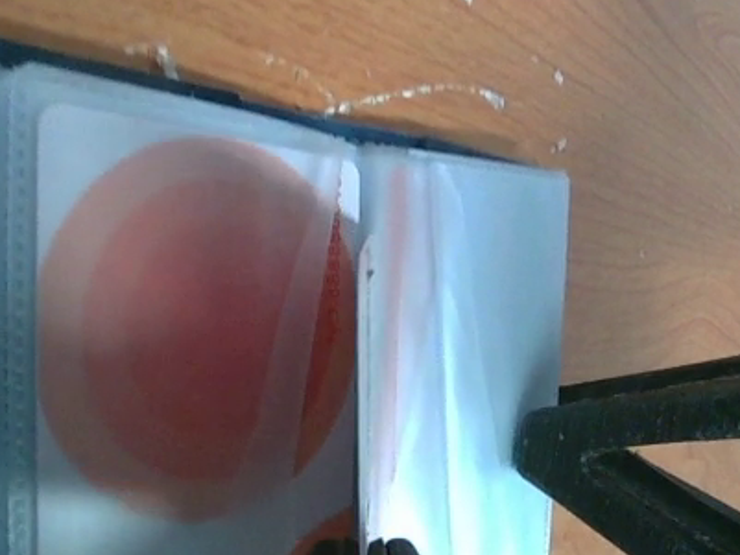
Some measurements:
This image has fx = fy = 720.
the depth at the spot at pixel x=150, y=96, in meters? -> That's 0.096 m.
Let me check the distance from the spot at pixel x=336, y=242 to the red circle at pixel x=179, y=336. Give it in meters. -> It comes to 0.033 m.
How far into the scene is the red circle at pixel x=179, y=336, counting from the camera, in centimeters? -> 10.2 cm or so.
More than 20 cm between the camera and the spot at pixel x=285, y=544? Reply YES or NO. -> NO
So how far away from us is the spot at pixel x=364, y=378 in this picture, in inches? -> It's about 4.9 in away.
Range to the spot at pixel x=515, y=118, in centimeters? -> I'd say 18.4 cm.
